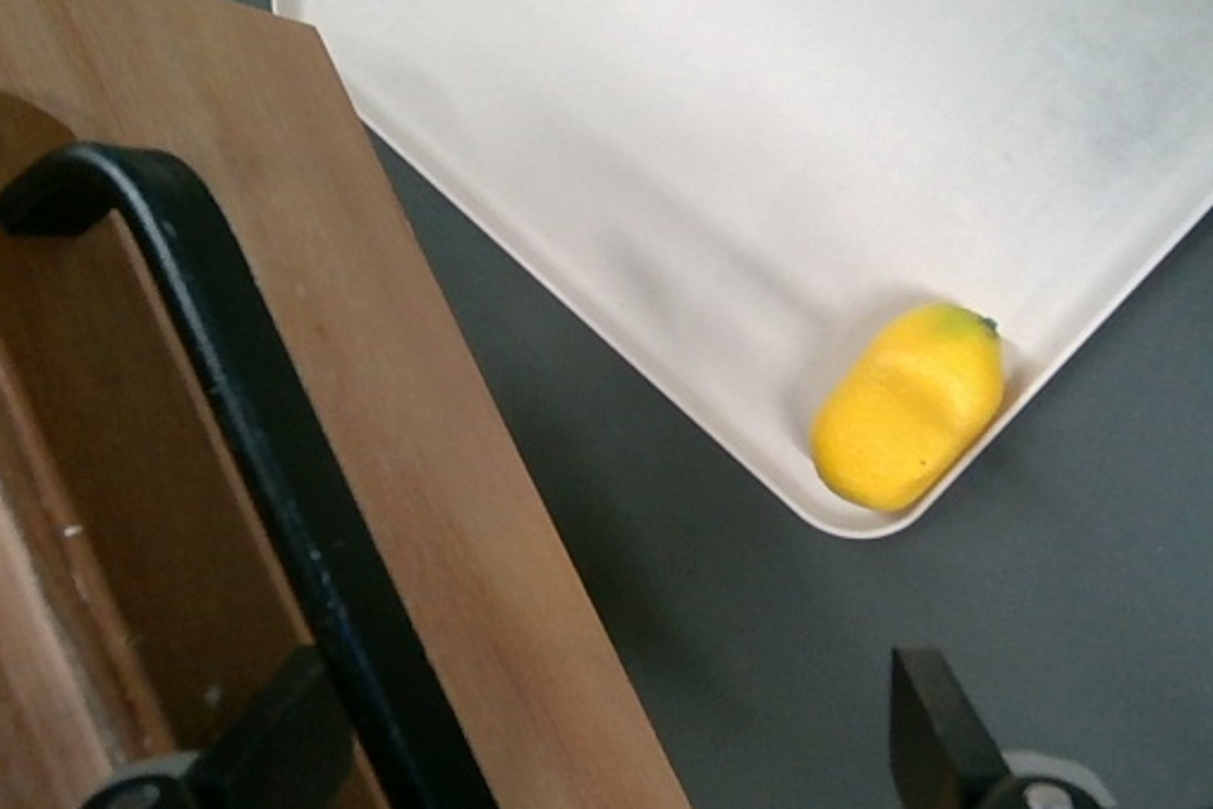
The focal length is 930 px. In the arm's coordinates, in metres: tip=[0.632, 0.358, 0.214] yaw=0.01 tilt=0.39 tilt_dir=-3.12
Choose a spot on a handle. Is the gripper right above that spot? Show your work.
Handle: pixel (434, 788)
Where the gripper would land: (842, 428)
Gap right in the picture ~ -0.011 m
Gap up in the picture ~ -0.004 m
Picture right, in the arm's axes = (cos(yaw), sin(yaw)) = (cos(0.01), sin(0.01)) = (1.000, 0.010)
Picture up, in the arm's axes = (-sin(yaw), cos(yaw)) = (-0.010, 1.000)
Move = gap right * picture right + gap up * picture up = -0.011 * (1.000, 0.010) + (-0.004) * (-0.010, 1.000) = (-0.011, -0.004) m
New position = tip + move = (0.632, 0.358) + (-0.011, -0.004) = (0.621, 0.354) m
Length of the move = sqrt((-0.011)**2 + (-0.004)**2) = 0.012 m
Lined up (within 0.02 m)? 0.012 < 0.02, so yes
